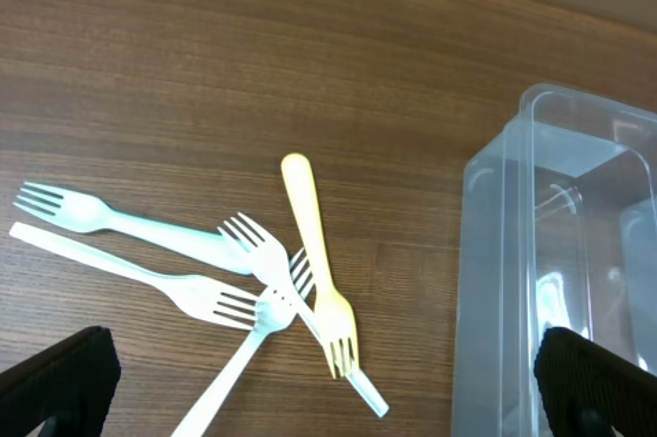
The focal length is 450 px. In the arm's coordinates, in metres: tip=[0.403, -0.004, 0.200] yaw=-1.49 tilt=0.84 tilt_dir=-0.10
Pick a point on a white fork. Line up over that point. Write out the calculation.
White fork: pixel (209, 300)
Where the gripper would land: (260, 355)
Offset right in the image ≈ -0.035 m
Offset up in the image ≈ 0.034 m
Image right, in the arm's axes = (cos(yaw), sin(yaw)) = (cos(-1.49), sin(-1.49)) = (0.081, -0.997)
Image up, in the arm's axes = (-sin(yaw), cos(yaw)) = (0.997, 0.081)
Move = offset right * image right + offset up * image up = -0.035 * (0.081, -0.997) + 0.034 * (0.997, 0.081) = (0.031, 0.038) m
Goal = tip + move = (0.403, -0.004) + (0.031, 0.038) = (0.434, 0.034) m
Distance to move = sqrt(0.031^2 + 0.038^2) = 0.049 m
Already lined up (within 0.02 m)? 0.049 >= 0.02, so no
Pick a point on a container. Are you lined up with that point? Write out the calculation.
Container: pixel (591, 259)
Where the gripper would land: (260, 355)
Offset right in the image ≈ 0.267 m
Offset up in the image ≈ 0.079 m
Image right, in the arm's axes = (cos(yaw), sin(yaw)) = (cos(-1.49), sin(-1.49)) = (0.081, -0.997)
Image up, in the arm's axes = (-sin(yaw), cos(yaw)) = (0.997, 0.081)
Move = offset right * image right + offset up * image up = 0.267 * (0.081, -0.997) + 0.079 * (0.997, 0.081) = (0.100, -0.260) m
Goal = tip + move = (0.403, -0.004) + (0.100, -0.260) = (0.503, -0.264) m
Distance to move = sqrt(0.100^2 + (-0.260)^2) = 0.279 m
Lined up (within 0.02 m)? 0.279 >= 0.02, so no
